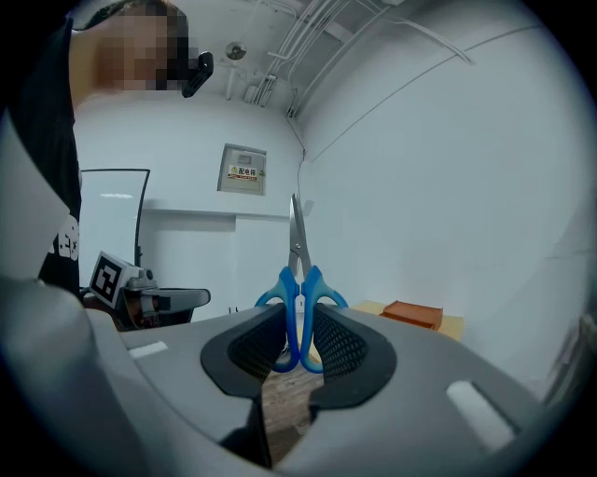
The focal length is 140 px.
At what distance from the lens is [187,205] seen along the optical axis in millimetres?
1019

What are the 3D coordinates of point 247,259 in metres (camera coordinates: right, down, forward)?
(-0.480, 0.231, 1.263)

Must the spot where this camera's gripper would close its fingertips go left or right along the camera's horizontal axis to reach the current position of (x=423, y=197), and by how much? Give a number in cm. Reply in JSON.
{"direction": "right", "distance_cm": 66.0}

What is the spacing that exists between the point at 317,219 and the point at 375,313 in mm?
996

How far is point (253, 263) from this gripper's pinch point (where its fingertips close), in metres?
1.268

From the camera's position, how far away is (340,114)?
108.8 cm

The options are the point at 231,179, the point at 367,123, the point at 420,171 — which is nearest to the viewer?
the point at 420,171

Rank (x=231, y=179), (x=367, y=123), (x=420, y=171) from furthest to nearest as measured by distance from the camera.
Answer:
(x=231, y=179) → (x=367, y=123) → (x=420, y=171)

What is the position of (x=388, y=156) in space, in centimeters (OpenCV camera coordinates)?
(57.7, -50.2, 74.3)

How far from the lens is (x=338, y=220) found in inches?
45.78

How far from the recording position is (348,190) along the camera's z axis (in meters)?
1.061

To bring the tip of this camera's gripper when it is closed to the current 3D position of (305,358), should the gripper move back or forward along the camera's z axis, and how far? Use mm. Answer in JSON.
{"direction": "back", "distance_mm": 21}

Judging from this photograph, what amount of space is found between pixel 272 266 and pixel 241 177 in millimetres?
961

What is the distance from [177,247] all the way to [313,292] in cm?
143.3

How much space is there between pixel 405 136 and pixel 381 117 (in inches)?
10.61

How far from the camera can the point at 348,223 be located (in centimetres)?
105.9

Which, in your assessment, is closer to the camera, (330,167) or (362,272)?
(362,272)

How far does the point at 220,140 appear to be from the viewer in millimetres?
1204

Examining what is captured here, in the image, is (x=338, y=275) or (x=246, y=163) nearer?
(x=338, y=275)

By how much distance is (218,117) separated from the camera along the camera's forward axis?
120.5cm

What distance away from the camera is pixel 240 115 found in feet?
4.352

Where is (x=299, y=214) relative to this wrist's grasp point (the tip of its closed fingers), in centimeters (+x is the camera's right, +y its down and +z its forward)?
(0.8, -7.2, 2.4)

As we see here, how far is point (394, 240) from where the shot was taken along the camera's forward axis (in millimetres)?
735

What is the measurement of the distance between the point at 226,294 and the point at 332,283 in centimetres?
99.2

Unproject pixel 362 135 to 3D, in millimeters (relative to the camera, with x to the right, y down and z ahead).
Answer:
(498, -779, 908)

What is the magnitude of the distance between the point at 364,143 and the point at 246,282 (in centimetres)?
154.9

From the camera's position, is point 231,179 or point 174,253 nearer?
point 174,253
